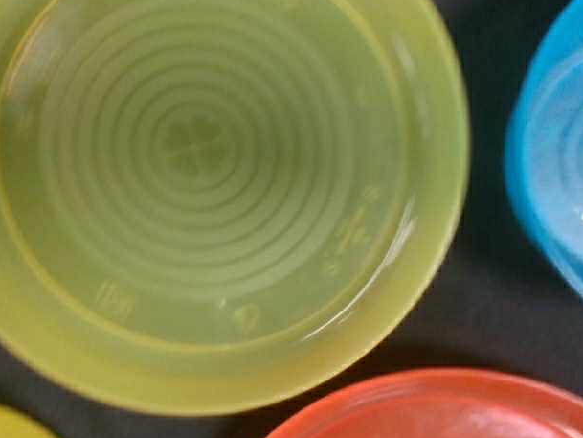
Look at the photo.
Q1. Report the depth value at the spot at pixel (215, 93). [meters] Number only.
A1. 0.209

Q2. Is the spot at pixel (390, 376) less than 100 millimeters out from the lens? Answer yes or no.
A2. No.

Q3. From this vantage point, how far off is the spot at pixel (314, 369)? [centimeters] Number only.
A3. 19.8

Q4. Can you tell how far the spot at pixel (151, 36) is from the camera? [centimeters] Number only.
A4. 20.9

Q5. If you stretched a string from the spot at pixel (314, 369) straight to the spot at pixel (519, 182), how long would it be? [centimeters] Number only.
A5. 9.3

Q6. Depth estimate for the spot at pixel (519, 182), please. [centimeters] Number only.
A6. 19.6

